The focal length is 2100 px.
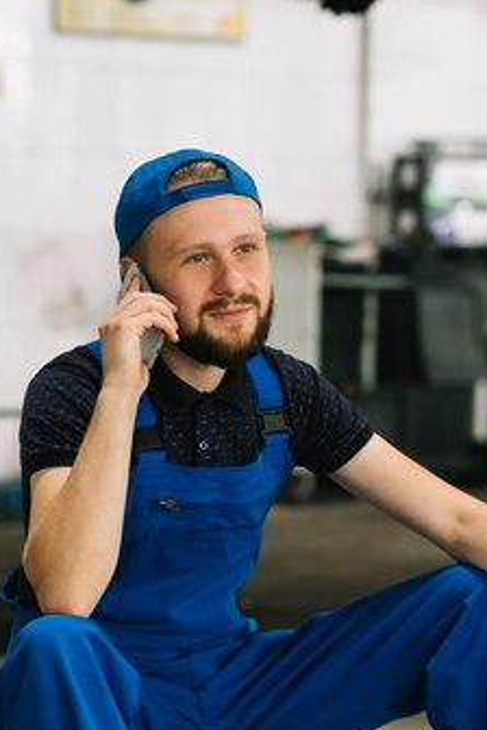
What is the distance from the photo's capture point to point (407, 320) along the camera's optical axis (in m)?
9.58

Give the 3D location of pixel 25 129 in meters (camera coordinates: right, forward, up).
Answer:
(-0.95, 9.19, 1.02)

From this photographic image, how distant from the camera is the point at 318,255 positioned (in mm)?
9375

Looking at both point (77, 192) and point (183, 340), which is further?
point (77, 192)

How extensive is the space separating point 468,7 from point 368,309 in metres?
1.99

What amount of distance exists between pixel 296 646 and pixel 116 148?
7.03 metres

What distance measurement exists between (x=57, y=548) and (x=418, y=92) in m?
8.57

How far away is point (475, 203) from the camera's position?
1053cm

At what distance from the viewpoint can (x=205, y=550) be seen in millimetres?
2541

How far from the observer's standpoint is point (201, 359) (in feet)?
8.30

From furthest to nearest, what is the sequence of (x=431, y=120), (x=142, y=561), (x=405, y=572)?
(x=431, y=120), (x=405, y=572), (x=142, y=561)

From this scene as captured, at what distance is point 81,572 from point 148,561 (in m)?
0.19

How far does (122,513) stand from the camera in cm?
239

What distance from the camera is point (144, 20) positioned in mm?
9527

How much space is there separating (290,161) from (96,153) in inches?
46.7

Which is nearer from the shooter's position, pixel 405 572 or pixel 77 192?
pixel 405 572

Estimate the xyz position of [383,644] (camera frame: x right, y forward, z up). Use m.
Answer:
(0.17, 2.52, -0.34)

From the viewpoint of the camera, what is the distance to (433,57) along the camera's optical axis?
10.7m

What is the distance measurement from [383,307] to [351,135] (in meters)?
1.10

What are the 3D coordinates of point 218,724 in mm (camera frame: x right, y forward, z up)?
(-31, 2542, -438)

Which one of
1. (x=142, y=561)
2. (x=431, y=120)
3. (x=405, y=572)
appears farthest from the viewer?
(x=431, y=120)

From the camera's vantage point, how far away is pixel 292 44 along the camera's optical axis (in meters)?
10.2

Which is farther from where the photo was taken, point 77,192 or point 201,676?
point 77,192
